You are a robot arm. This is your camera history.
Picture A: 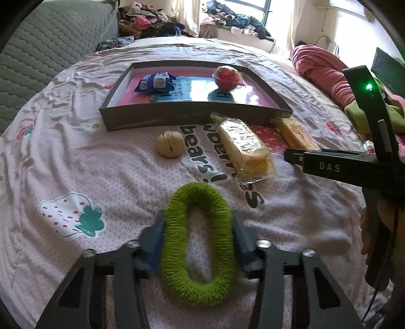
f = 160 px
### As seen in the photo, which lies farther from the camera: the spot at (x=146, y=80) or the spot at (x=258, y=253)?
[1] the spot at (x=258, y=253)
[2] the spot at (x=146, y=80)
2

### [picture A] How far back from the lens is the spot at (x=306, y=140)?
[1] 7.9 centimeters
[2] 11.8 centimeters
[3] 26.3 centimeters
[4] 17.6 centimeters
4

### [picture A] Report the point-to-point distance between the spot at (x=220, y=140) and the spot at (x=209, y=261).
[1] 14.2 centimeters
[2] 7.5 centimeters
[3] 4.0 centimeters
1

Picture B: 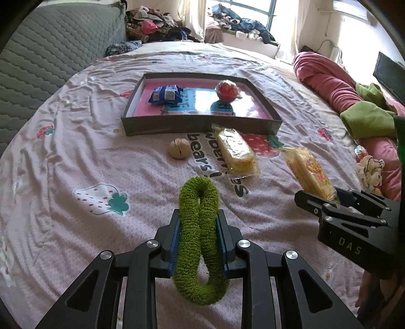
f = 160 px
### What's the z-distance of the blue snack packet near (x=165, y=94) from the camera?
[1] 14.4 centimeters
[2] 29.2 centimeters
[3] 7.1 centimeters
2

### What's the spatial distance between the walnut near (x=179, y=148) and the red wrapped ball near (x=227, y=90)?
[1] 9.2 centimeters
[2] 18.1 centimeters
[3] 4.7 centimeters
2

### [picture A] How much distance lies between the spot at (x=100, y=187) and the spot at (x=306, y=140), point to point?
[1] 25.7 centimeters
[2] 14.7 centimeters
1

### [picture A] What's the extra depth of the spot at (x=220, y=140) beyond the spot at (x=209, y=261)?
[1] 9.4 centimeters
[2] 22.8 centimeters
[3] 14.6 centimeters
1

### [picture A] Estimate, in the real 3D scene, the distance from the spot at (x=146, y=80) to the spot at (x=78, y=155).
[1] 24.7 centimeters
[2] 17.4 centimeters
2

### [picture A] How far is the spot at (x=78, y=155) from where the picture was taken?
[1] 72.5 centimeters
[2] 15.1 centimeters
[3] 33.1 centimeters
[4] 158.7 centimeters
2

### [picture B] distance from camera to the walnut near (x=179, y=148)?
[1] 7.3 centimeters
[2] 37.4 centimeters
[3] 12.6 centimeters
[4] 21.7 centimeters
4

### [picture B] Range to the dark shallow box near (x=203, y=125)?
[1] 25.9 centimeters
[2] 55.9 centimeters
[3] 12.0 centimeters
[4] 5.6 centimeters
1

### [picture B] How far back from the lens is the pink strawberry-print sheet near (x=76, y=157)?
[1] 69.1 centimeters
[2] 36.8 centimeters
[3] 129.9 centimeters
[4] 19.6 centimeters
4

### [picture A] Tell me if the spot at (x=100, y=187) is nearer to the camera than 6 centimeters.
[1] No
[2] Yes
1

